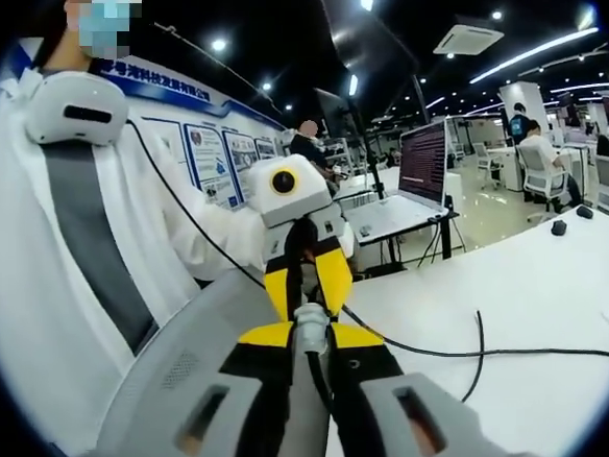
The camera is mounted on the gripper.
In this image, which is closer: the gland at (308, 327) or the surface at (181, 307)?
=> The gland at (308, 327).
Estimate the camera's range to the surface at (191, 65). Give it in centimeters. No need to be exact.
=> 192 cm.
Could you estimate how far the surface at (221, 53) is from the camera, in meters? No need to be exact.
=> 2.20 m.
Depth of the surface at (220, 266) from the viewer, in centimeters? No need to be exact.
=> 34 cm.
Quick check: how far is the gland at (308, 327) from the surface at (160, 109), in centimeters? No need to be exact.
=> 235 cm.
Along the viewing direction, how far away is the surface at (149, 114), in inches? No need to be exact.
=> 56 in.
